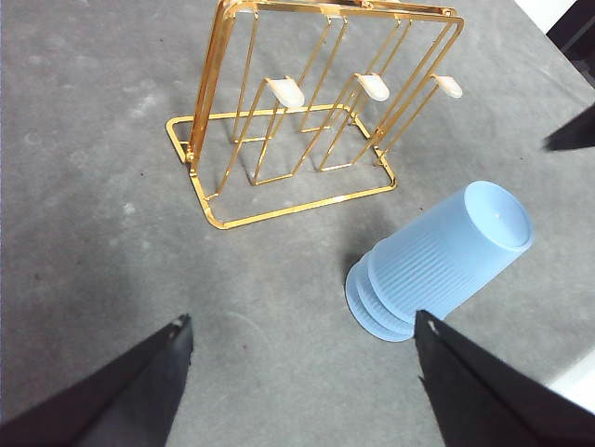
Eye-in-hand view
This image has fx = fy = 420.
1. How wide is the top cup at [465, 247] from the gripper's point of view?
approximately 6.7cm
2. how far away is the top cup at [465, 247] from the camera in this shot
approximately 28.5cm
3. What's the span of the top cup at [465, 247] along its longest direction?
approximately 12.8cm
